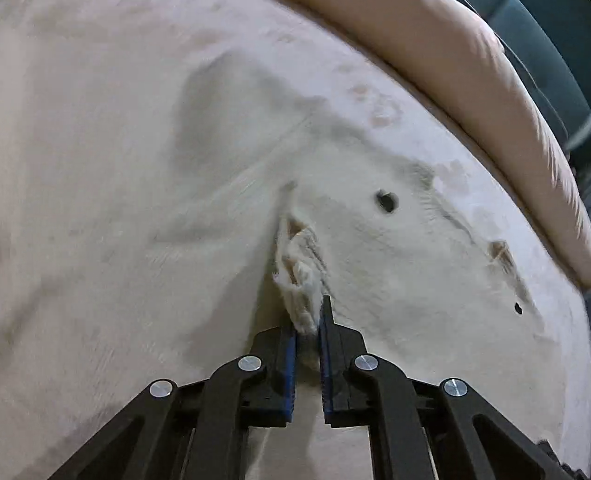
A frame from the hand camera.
- Report the depth value at pixel (463, 252). Report lengths in inches. No need to be exact. Just the number.
= 10
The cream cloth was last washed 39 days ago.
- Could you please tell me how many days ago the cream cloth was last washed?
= The cream cloth was last washed 39 days ago.
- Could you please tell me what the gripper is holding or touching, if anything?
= A pinched fold of cream fabric
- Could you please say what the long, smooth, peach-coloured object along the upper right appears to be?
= It appears to be a long, padded, peach-coloured cushion or bolster.
- How far away does pixel (434, 80) sit from the point where this was shot, in inches? No need to be exact. Just the number.
= 15
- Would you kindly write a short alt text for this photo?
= A black two-fingered gripper pinches a piece of pale cloth lying on a light patterned surface.
- how much deeper in the frame is the long peach pillow at (472, 64) than the small cream fuzzy garment at (379, 240)
Report lengths in inches. No need to be exact. Just the number.
= 6
